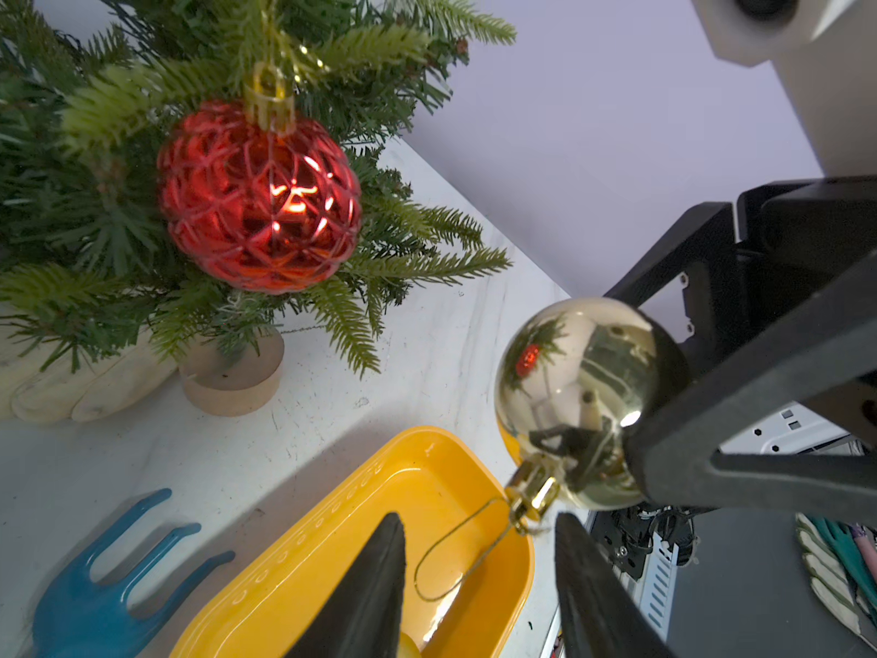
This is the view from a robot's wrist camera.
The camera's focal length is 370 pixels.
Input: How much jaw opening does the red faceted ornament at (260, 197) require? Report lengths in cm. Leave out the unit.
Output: 5.1
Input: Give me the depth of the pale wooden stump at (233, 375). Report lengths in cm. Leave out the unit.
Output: 30.7
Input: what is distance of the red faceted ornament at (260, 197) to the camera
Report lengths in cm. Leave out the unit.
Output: 9.8
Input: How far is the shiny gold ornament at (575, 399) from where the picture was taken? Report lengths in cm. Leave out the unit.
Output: 9.4
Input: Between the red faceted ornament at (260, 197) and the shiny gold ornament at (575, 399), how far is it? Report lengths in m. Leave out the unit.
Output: 0.096
